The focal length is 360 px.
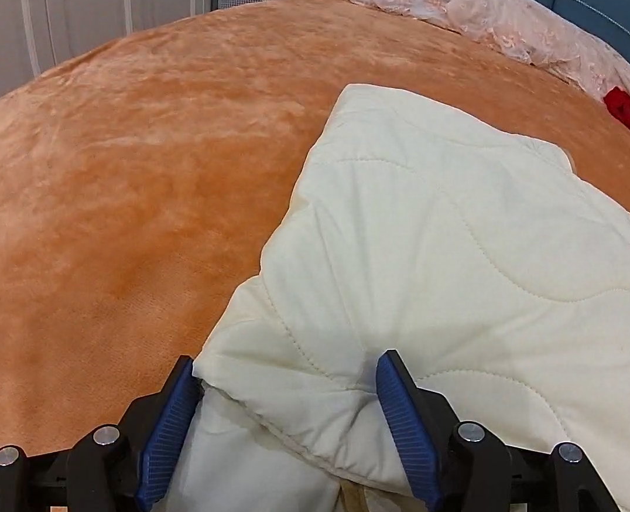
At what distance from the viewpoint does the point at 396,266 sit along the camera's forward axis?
12.7 cm

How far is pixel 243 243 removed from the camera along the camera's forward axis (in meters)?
0.164

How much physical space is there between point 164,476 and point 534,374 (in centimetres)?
11.8

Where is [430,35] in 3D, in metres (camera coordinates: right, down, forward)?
(0.274, -0.511, 0.700)

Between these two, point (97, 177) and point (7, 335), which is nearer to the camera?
point (7, 335)

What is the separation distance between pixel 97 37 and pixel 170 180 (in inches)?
44.85

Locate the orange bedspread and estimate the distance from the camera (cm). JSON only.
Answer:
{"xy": [52, 208], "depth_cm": 15.7}

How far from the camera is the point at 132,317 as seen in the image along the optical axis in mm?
127

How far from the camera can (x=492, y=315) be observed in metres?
0.118

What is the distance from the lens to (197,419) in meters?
0.094

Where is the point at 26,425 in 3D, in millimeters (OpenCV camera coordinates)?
(-100, 59, 86)

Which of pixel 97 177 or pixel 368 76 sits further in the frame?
pixel 368 76

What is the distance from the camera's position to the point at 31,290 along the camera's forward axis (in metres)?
0.123

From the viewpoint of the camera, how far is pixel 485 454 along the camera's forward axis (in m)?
0.064

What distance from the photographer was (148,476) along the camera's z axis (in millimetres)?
61

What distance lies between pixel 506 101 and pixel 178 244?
0.477m

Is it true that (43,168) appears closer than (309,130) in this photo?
Yes

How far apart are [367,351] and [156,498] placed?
0.075 metres
